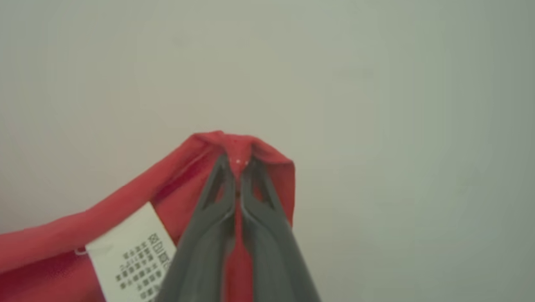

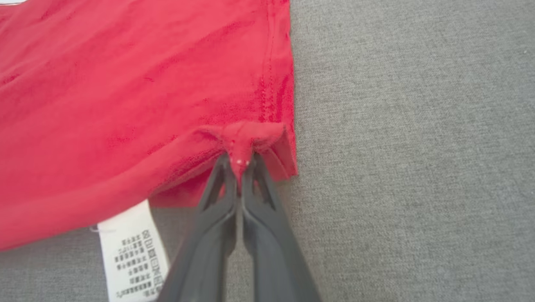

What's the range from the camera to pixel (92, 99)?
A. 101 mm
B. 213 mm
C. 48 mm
B
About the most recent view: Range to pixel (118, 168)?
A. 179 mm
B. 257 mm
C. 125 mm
A
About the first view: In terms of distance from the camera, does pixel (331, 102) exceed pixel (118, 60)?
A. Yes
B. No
B
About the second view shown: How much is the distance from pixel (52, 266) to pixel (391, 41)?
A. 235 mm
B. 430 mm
A
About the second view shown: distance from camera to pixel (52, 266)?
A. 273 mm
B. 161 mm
B
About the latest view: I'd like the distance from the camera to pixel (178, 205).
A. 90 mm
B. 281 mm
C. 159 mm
C
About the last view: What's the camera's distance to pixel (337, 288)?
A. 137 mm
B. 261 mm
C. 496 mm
A
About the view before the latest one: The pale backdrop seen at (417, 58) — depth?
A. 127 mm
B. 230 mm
B
